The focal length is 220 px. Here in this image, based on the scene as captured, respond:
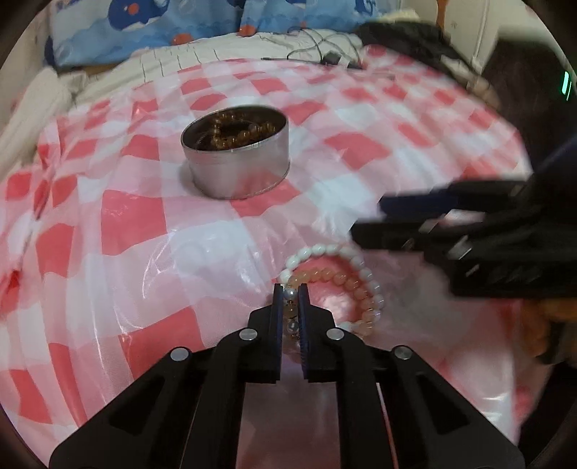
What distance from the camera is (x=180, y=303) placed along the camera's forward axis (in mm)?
116

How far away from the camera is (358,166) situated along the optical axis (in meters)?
0.194

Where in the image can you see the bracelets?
(335, 284)

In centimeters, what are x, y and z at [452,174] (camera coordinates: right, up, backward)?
(19.7, 7.2, -20.2)

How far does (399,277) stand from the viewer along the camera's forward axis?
0.138 metres

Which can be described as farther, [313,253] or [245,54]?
[245,54]

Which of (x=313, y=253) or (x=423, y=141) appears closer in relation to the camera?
(x=313, y=253)

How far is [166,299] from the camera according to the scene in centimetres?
11.6

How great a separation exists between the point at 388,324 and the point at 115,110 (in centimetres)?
52.3

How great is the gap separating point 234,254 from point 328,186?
9.4 centimetres

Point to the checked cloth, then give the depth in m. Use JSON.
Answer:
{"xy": [144, 224], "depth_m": 0.141}

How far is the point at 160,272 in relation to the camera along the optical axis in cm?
12.3

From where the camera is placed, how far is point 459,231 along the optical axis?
0.072 m

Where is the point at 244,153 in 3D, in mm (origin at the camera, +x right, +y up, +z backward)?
(-31, 60, -154)

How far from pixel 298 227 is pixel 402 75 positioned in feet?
1.936

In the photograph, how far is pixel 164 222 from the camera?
0.148 metres

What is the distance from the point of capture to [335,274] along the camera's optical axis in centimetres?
13.9

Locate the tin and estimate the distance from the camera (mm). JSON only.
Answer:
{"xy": [236, 158], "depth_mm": 155}

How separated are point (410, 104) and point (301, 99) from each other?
7.28 inches

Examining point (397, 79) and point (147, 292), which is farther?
point (397, 79)
